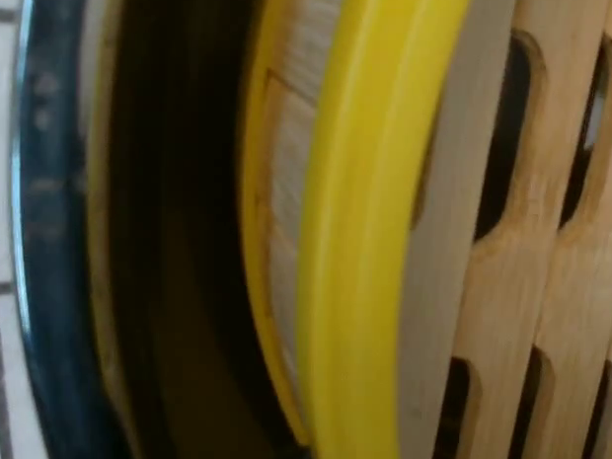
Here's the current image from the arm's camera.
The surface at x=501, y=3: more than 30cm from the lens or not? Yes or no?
No
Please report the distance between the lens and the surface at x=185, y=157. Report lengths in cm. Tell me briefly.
In camera coordinates, the surface at x=185, y=157 has a depth of 11.5cm.
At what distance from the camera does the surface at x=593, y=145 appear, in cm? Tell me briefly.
The camera is separated from the surface at x=593, y=145 by 12.2cm.
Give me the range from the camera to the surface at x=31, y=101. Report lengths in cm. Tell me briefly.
The depth of the surface at x=31, y=101 is 9.7cm.
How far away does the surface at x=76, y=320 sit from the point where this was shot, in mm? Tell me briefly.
The estimated depth of the surface at x=76, y=320 from the camera is 104mm.
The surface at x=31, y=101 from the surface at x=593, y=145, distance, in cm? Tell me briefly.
Straight-line distance, the surface at x=31, y=101 to the surface at x=593, y=145: 7.1cm.
